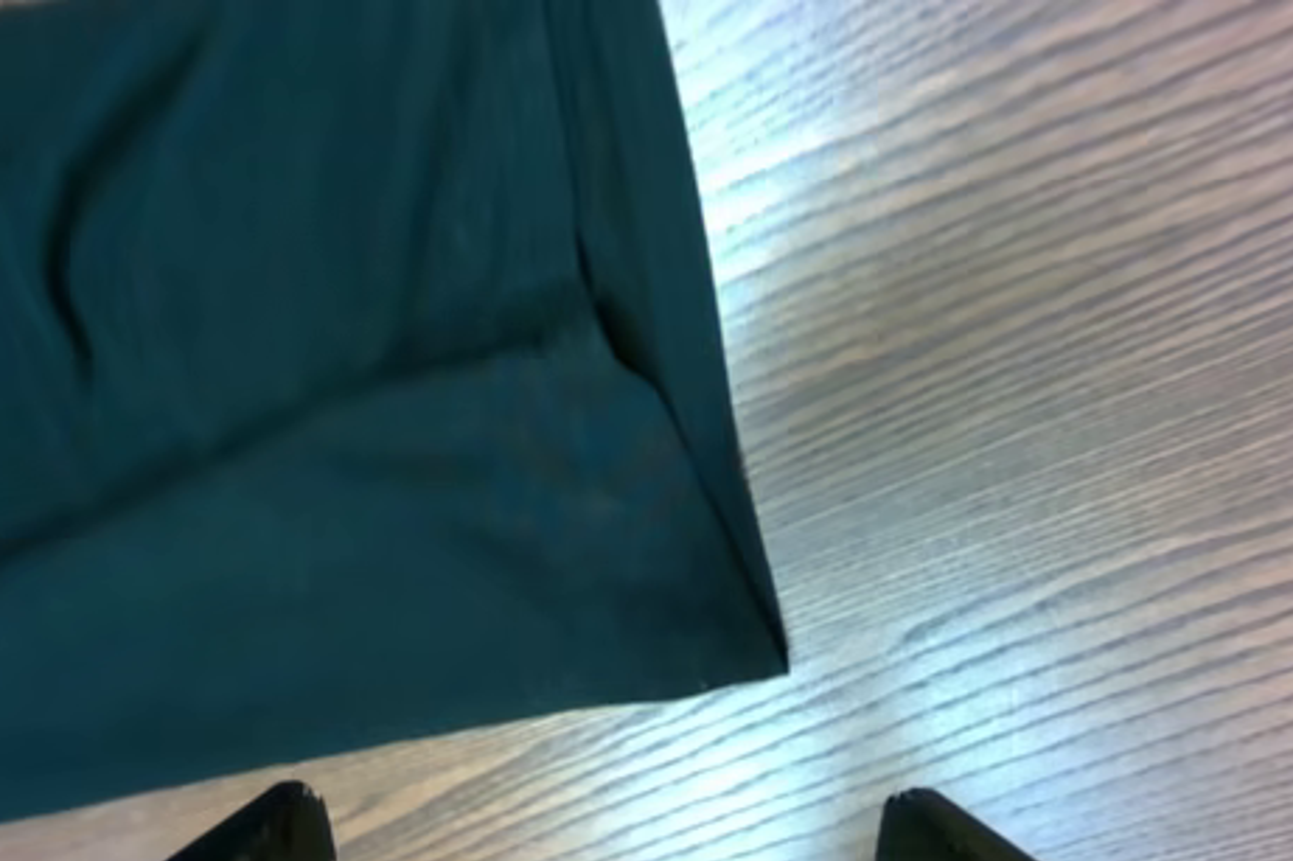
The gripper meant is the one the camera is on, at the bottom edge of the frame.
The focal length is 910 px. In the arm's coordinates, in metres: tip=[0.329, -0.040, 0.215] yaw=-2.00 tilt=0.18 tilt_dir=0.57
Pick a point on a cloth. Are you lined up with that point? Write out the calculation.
Cloth: pixel (225, 450)
Spot straight below the gripper: (706, 390)
Error right in the image: about -0.179 m
Error up in the image: about -0.030 m
Image right, in the arm's axes = (cos(yaw), sin(yaw)) = (cos(-2.00), sin(-2.00)) = (-0.416, -0.909)
Image up, in the arm's axes = (-sin(yaw), cos(yaw)) = (0.909, -0.416)
Move = error right * image right + error up * image up = -0.179 * (-0.416, -0.909) + (-0.030) * (0.909, -0.416) = (0.047, 0.175) m
Goal = tip + move = (0.329, -0.040) + (0.047, 0.175) = (0.376, 0.135) m
Length of the move = sqrt(0.047^2 + 0.175^2) = 0.181 m
Lined up (within 0.02 m)? 0.181 >= 0.02, so no
